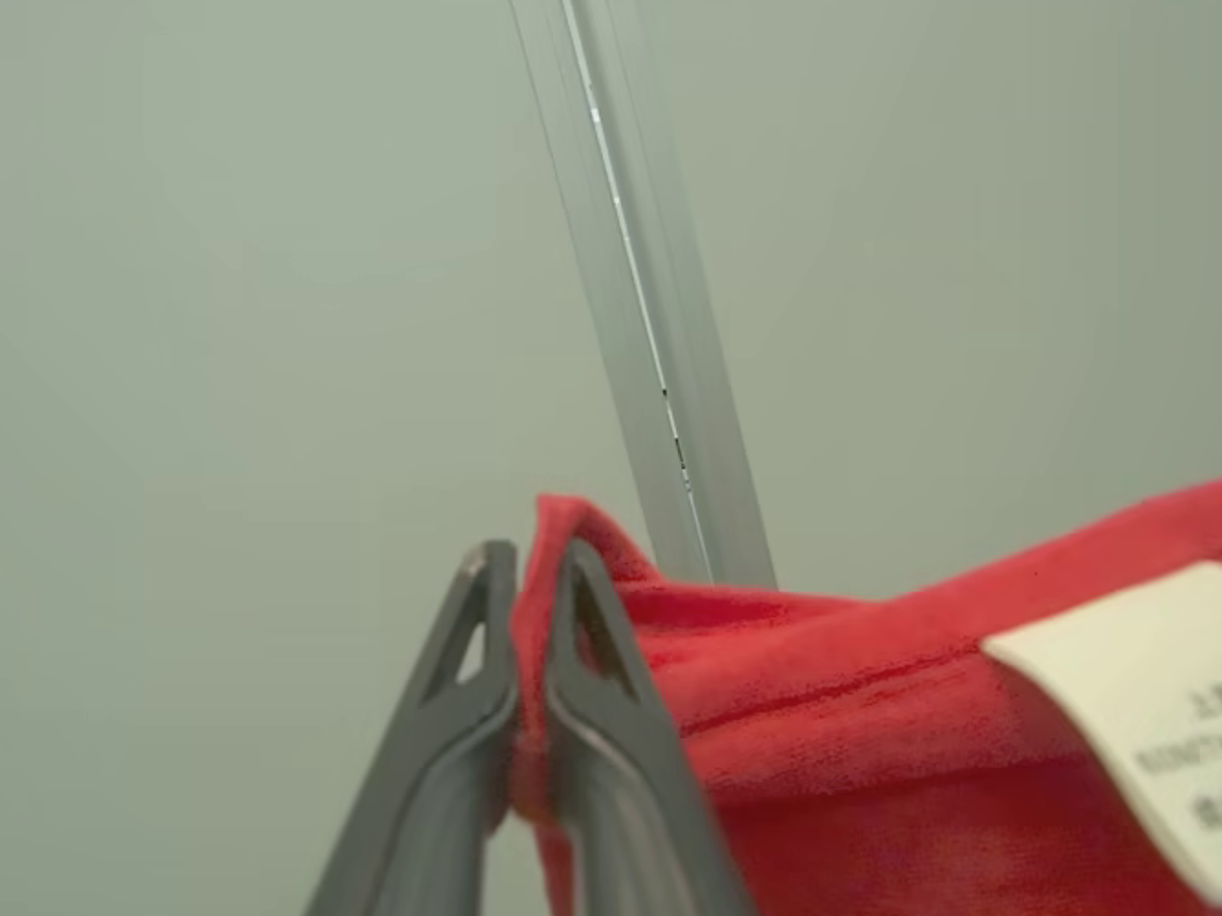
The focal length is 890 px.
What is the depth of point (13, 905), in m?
0.48
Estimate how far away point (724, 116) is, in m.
0.48
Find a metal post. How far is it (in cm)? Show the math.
Pixel: (636, 255)
Edges: (574, 250), (690, 223)
Span in pixels = √((690 - 574)² + (250 - 223)²) = 119 px
Physical span ≈ 6.6 cm
Depth = focal length · physical span / span in pixels = 890 · 6.6 / 119 = 49.4 cm
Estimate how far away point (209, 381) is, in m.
0.47
